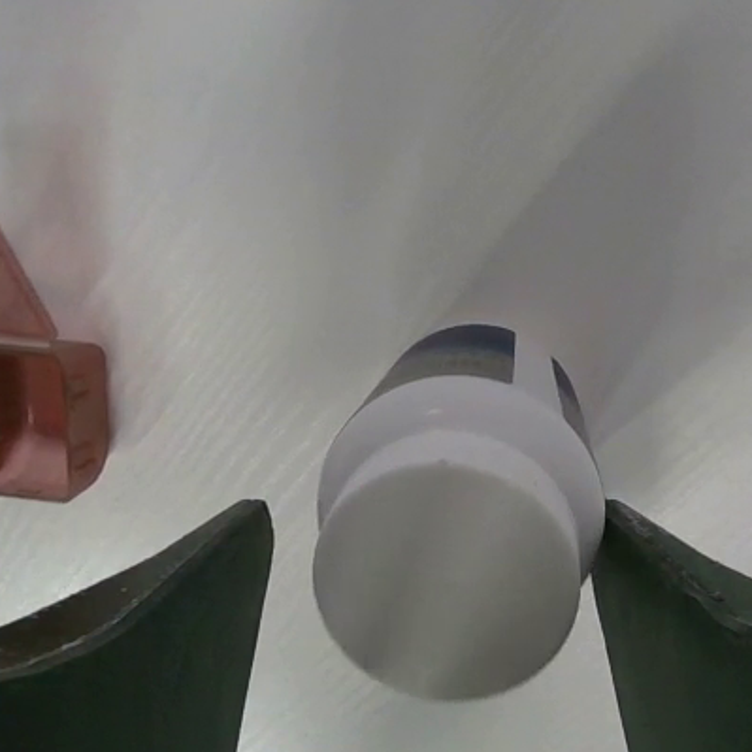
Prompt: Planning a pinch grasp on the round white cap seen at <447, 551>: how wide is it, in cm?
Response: 3.8 centimeters

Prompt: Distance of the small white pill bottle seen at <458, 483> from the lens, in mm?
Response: 102 millimeters

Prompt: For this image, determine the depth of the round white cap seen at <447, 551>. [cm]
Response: 10.6 centimeters

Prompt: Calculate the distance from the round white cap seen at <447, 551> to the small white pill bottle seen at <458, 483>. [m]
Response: 0.011 meters

